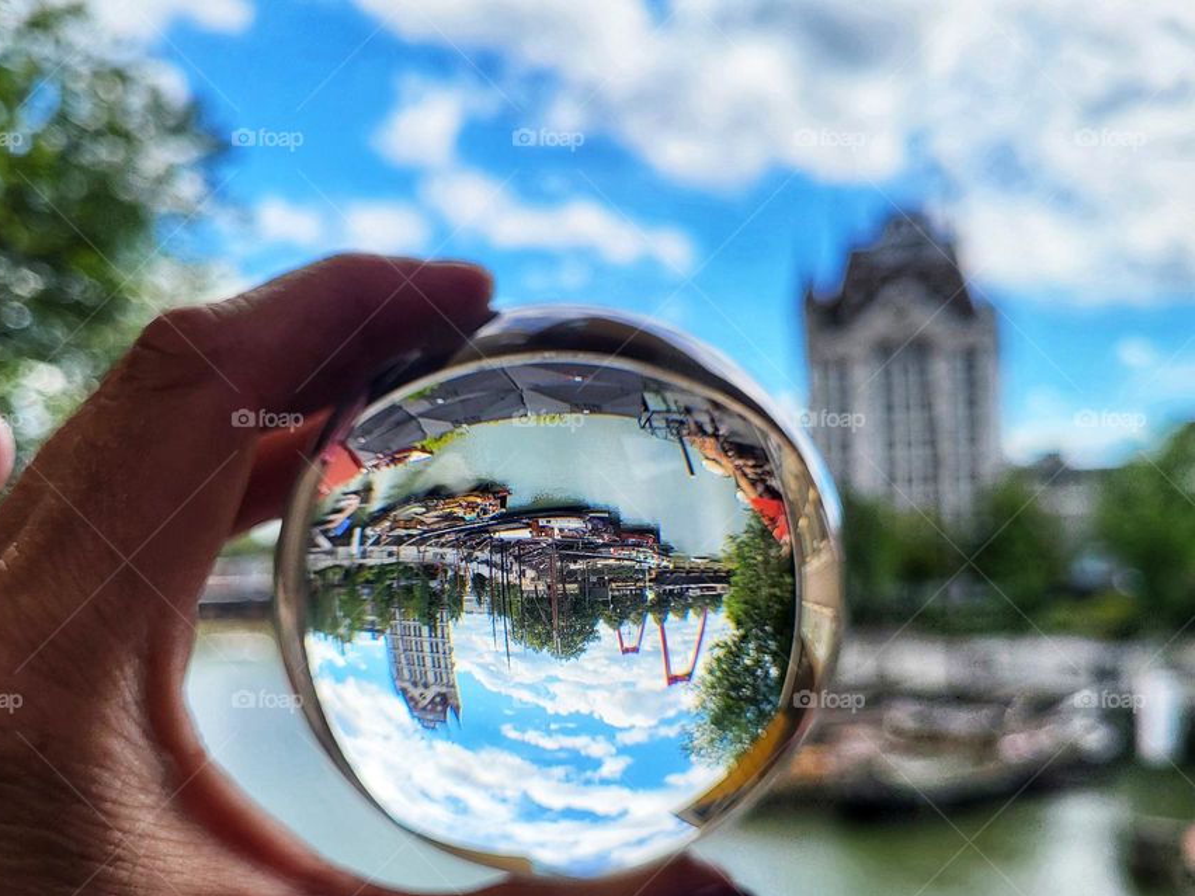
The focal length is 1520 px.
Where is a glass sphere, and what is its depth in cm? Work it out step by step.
Position in the image: (560, 594)
Endpoints: (367, 792), (754, 388)
Span in pixels = √((754 - 367)² + (792 - 388)²) = 559 px
Physical span ≈ 7.8 cm
Depth = focal length × physical span / span in pixels = 1520 × 7.8 / 559 = 21.2 cm
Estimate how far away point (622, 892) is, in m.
0.227
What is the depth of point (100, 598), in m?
0.226
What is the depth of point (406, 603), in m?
0.210
